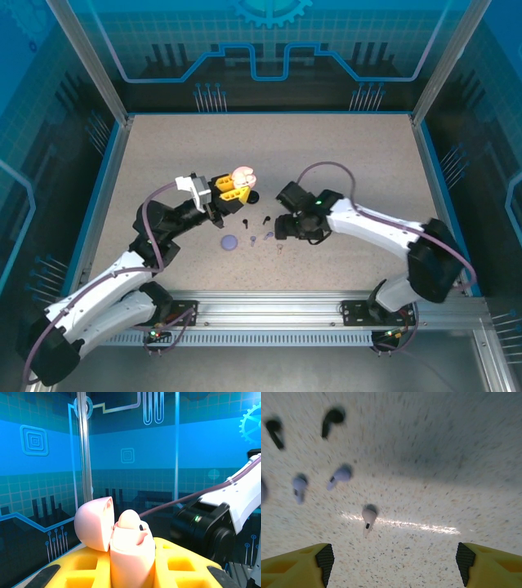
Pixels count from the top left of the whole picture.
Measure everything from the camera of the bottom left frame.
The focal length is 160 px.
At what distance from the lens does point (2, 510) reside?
55.6 centimetres

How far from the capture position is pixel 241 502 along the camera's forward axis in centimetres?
22.9

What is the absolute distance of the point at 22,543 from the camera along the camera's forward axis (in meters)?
0.619

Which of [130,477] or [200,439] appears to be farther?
[130,477]

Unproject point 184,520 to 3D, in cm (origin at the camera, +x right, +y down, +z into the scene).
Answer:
(7.9, 4.5, 23.0)

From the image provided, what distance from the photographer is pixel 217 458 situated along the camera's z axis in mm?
639

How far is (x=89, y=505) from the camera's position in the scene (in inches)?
2.95

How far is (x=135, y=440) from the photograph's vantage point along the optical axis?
30.33 inches

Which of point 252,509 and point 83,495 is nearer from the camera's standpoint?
point 252,509

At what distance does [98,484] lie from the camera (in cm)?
90.3

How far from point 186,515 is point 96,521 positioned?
7.79 inches

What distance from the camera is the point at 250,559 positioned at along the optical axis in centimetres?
64.2

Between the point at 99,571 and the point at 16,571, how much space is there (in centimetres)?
74.8

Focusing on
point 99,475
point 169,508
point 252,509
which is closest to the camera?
point 252,509

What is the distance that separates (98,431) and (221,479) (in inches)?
25.26

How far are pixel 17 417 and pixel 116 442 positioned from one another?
418mm

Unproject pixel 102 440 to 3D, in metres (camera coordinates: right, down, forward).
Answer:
(-0.151, -0.263, 0.847)
